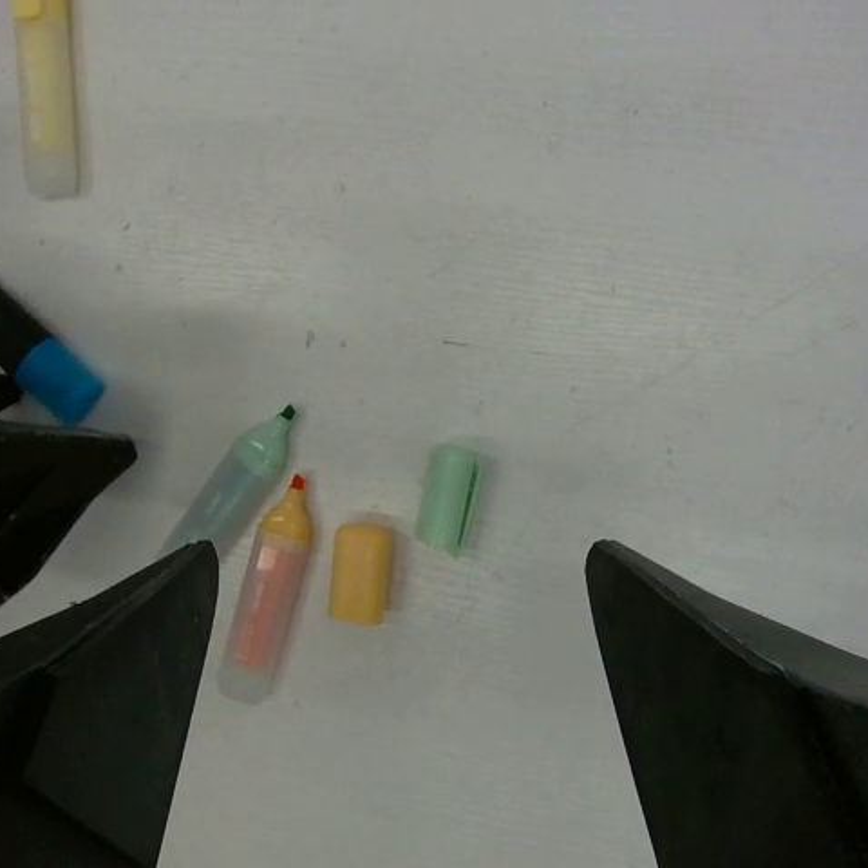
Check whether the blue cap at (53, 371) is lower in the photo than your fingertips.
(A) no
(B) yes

(A) no

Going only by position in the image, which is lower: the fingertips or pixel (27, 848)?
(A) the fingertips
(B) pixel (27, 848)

(B) pixel (27, 848)

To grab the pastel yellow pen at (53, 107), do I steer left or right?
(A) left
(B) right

(A) left

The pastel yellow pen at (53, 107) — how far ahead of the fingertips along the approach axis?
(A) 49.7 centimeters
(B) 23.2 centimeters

(B) 23.2 centimeters

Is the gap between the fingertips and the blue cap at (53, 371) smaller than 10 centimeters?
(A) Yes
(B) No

(B) No

